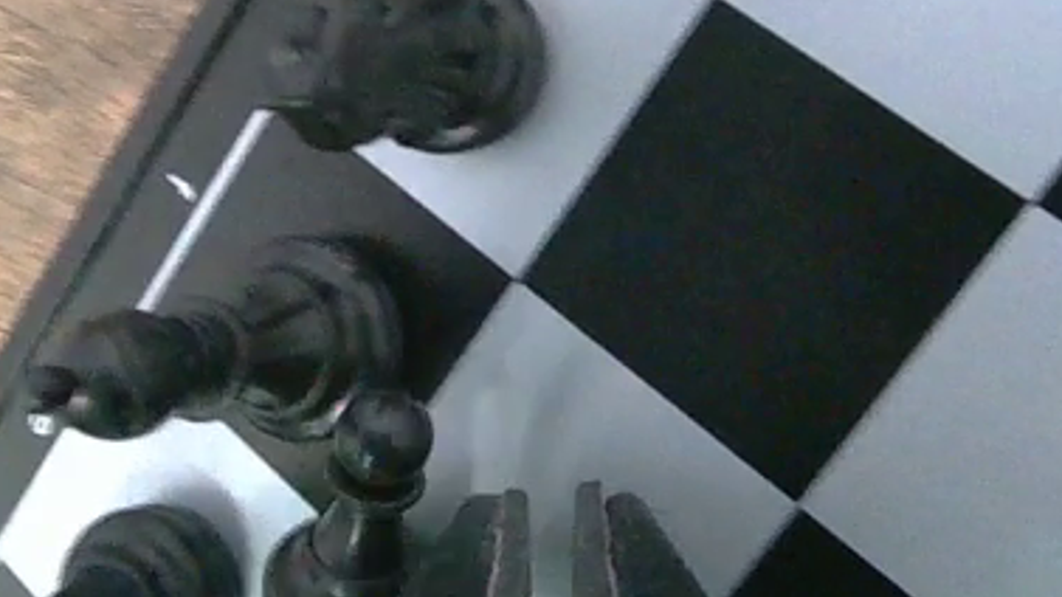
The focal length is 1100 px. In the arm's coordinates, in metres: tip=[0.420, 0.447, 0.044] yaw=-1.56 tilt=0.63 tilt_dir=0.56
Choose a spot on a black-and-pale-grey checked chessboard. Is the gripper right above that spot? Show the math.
Black-and-pale-grey checked chessboard: at (953, 226)
Where the gripper would land: (568, 547)
Error right in the picture ≈ 0.033 m
Error up in the picture ≈ 0.029 m
Picture right, in the arm's axes = (cos(yaw), sin(yaw)) = (cos(-1.56), sin(-1.56)) = (0.011, -1.000)
Picture up, in the arm's axes = (-sin(yaw), cos(yaw)) = (1.000, 0.011)
Move = error right × picture right + error up × picture up = 0.033 × (0.011, -1.000) + 0.029 × (1.000, 0.011) = (0.029, -0.033) m
New position = tip + move = (0.420, 0.447) + (0.029, -0.033) = (0.449, 0.414) m
Distance to move = √(0.029² + (-0.033)²) = 0.044 m
Lined up (within 0.02 m)? 0.044 ≥ 0.02, so no
